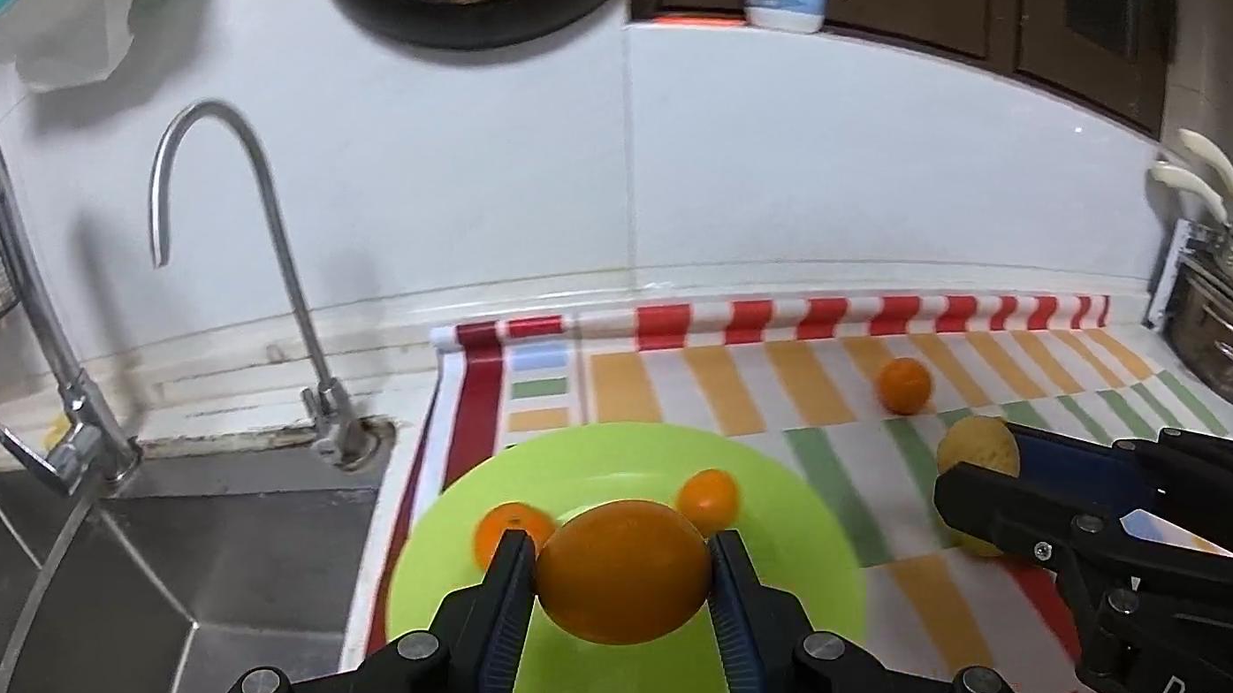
Would shifting the big yellow-green fruit seen at x=981, y=441 a little to the left in the picture bring it closer to the orange seen at x=623, y=573 there? -> Yes.
Which way would a fan aimed from the big yellow-green fruit seen at x=981, y=441 at the orange seen at x=623, y=573 push the air, left or right as seen by the camera? -> Left.
